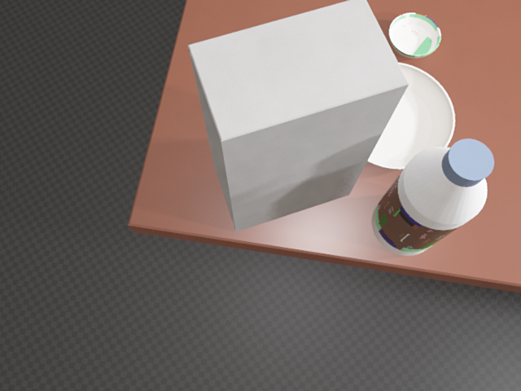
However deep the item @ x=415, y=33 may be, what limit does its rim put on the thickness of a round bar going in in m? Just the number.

0.053

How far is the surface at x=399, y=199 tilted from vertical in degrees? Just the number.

0

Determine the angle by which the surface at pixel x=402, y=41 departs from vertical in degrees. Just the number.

90

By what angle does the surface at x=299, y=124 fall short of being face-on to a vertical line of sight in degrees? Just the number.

90

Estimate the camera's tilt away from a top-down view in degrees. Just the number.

19

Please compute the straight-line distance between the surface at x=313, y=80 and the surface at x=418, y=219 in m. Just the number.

0.147

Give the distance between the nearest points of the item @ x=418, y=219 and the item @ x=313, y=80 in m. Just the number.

0.028

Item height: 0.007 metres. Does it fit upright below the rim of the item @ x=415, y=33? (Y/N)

Y.

